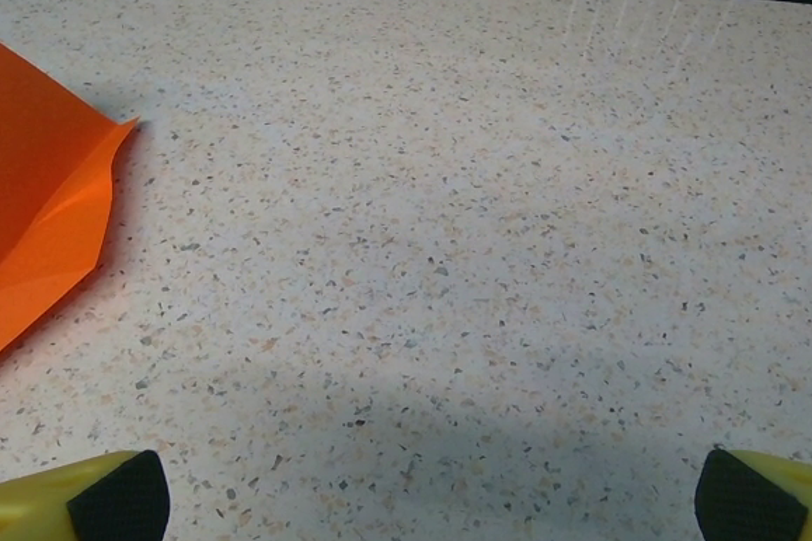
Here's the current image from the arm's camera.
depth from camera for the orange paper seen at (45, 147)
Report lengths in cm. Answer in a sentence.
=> Relative to the camera, the orange paper seen at (45, 147) sits at a depth of 23.0 cm.
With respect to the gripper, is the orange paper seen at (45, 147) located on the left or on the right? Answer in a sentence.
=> The orange paper seen at (45, 147) lies to the gripper's left.
